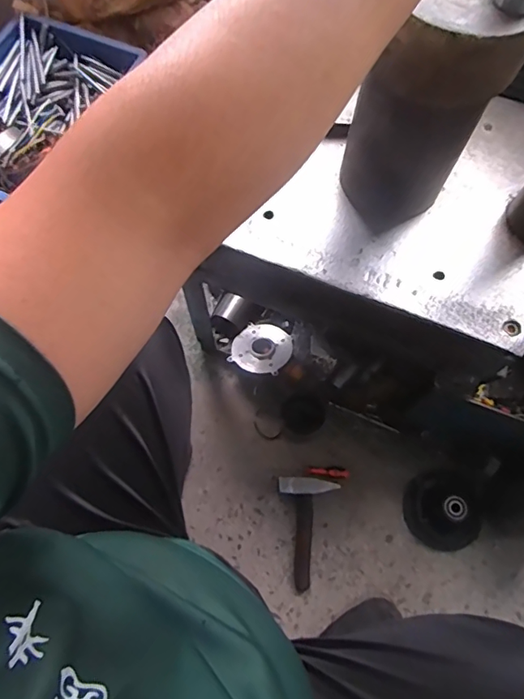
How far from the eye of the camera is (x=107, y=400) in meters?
0.487

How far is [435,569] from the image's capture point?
895 millimetres

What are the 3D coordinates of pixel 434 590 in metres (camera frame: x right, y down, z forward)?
(0.318, 0.445, 0.881)

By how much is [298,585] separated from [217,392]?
399mm

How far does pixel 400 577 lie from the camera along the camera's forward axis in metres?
0.884

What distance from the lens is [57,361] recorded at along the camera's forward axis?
0.207 meters

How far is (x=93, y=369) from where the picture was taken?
0.719 ft

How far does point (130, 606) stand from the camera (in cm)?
32.5

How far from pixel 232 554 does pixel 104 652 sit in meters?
0.666

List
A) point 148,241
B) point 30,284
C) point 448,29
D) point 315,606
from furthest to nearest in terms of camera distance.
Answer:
point 315,606
point 448,29
point 148,241
point 30,284

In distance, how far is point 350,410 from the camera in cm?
96.8

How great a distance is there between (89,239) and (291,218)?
448 mm

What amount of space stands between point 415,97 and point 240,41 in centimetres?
29.2

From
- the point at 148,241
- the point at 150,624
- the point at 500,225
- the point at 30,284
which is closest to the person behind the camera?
the point at 30,284

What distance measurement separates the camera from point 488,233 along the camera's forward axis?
2.003ft

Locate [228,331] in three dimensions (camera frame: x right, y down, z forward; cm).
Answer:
(-7.1, -3.8, 100.8)

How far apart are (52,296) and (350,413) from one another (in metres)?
0.827

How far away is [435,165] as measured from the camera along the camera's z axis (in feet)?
1.696

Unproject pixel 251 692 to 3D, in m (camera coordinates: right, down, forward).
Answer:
(-0.008, 0.258, 0.359)

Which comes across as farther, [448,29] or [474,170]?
[474,170]

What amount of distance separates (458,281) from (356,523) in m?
0.534

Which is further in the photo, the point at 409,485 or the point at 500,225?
the point at 409,485

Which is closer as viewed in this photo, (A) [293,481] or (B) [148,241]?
(B) [148,241]
